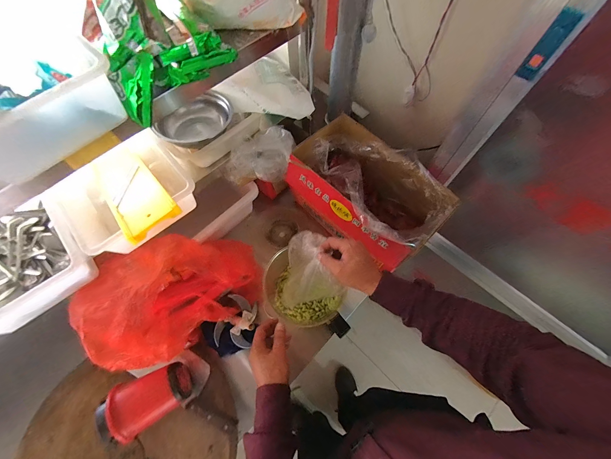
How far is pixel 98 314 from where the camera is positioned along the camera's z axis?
0.51 meters

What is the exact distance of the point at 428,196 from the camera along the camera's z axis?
0.62 meters

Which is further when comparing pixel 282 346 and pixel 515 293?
pixel 515 293

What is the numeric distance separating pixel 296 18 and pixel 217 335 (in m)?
0.74

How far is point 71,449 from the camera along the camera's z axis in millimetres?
545

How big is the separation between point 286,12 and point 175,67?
0.785 feet

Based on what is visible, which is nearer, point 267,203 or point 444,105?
point 444,105

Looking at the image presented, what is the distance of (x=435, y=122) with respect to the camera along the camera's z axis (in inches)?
30.38

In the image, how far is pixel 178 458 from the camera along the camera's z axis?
54.1 centimetres

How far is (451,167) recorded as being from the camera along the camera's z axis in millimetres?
646

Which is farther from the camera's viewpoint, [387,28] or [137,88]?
[387,28]

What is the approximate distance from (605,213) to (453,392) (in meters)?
0.98

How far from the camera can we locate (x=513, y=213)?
0.60m

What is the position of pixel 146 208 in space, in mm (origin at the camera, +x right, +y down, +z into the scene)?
(-302, -40, 488)

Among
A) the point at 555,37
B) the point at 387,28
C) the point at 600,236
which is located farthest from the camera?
the point at 387,28

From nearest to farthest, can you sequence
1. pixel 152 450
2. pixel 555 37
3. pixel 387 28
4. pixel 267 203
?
pixel 555 37, pixel 152 450, pixel 387 28, pixel 267 203

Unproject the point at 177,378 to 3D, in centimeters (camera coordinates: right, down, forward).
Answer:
(-26.7, 31.0, 53.5)

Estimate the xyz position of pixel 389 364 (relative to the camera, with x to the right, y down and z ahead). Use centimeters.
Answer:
(41.5, 66.8, 127.2)

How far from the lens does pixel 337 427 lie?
1166mm

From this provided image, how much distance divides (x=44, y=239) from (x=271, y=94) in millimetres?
593

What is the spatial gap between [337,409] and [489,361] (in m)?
1.06

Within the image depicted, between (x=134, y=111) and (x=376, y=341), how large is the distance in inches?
52.35

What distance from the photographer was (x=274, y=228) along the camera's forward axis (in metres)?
0.83
